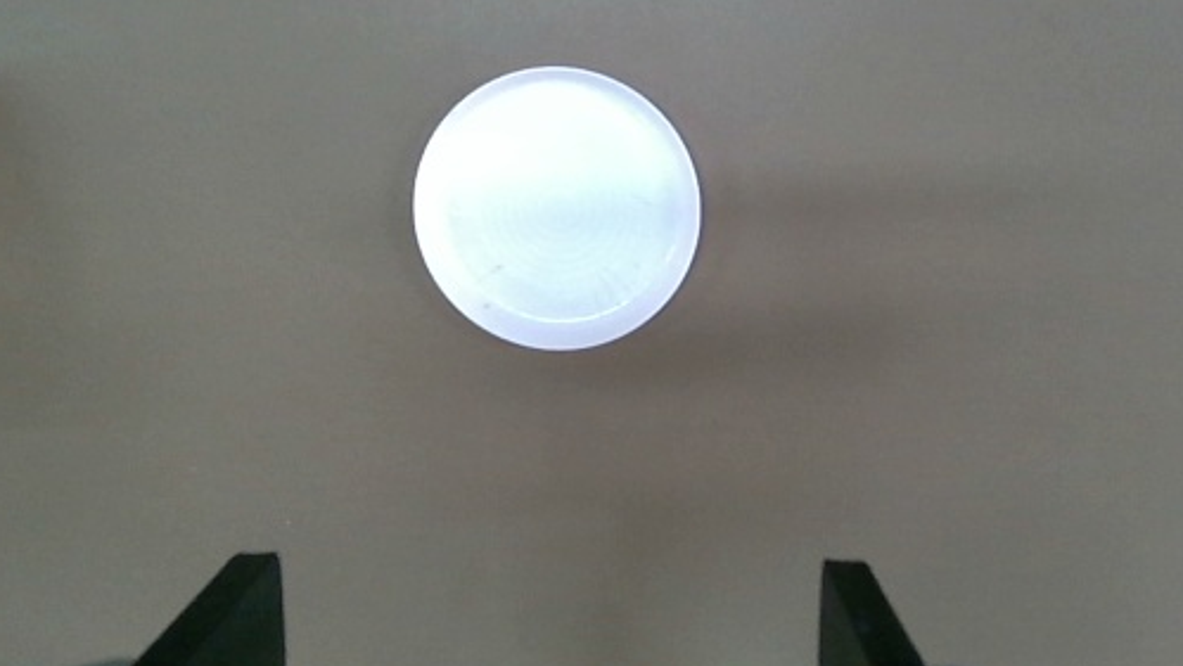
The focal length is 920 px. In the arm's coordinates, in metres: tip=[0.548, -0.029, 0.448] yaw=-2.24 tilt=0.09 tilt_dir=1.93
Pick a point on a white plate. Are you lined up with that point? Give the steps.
White plate: pixel (558, 183)
Going straight down, the gripper lands at: (629, 206)
Gap right in the picture ≈ -0.046 m
Gap up in the picture ≈ 0.015 m
Picture right, in the arm's axes = (cos(yaw), sin(yaw)) = (cos(-2.24), sin(-2.24)) = (-0.620, -0.784)
Picture up, in the arm's axes = (-sin(yaw), cos(yaw)) = (0.784, -0.620)
Move = gap right * picture right + gap up * picture up = -0.046 * (-0.620, -0.784) + 0.015 * (0.784, -0.620) = (0.040, 0.027) m
Target = tip + move = (0.548, -0.029) + (0.040, 0.027) = (0.588, -0.002) m
Length of the move = sqrt(0.040^2 + 0.027^2) = 0.048 m
Lined up (within 0.02 m)? 0.048 >= 0.02, so no
